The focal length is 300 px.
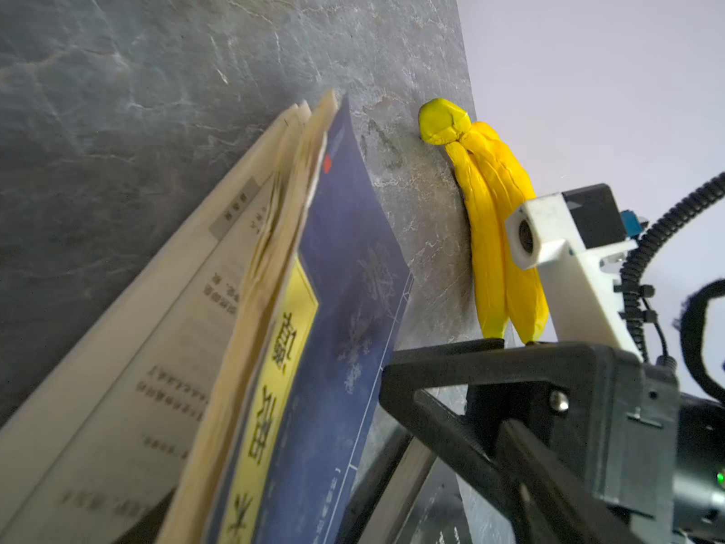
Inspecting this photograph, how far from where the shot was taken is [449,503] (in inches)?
7.60

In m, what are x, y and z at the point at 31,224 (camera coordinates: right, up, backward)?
(-0.094, 0.013, -0.090)

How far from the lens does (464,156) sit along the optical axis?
286mm

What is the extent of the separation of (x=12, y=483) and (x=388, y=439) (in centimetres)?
15.9

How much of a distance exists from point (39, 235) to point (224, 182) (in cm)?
6.0

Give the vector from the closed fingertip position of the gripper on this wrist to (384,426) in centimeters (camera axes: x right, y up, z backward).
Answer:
(1.2, -3.9, -9.4)

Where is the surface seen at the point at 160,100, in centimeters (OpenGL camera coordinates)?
(-7.7, 6.1, -11.7)

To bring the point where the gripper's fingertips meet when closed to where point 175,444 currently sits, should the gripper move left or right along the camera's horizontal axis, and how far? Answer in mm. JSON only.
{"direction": "left", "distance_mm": 67}

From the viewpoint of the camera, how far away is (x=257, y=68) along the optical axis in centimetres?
15.1

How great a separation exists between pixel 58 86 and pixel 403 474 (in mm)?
222

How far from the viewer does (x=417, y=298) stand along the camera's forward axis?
0.23 m

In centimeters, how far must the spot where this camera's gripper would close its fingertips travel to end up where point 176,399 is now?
7.0

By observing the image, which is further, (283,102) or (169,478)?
(283,102)

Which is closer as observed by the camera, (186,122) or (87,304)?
(87,304)

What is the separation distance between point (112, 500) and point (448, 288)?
0.791 ft

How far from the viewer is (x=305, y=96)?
17.2 centimetres

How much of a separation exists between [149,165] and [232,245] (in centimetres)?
3.8

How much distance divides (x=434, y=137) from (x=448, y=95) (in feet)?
0.34

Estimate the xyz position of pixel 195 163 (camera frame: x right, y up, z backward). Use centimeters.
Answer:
(-6.7, 4.1, -12.4)

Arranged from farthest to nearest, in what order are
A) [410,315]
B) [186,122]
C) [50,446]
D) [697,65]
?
[697,65] → [410,315] → [186,122] → [50,446]

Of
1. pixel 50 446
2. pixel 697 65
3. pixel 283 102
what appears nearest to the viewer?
pixel 50 446

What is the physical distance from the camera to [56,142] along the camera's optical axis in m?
0.10

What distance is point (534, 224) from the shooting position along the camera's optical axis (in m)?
0.15

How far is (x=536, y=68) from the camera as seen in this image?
39.2 cm

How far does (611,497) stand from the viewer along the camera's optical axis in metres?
0.09

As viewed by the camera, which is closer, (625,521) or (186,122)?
(625,521)

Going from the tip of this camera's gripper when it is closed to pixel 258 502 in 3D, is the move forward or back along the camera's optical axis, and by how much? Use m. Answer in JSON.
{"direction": "back", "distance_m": 0.020}
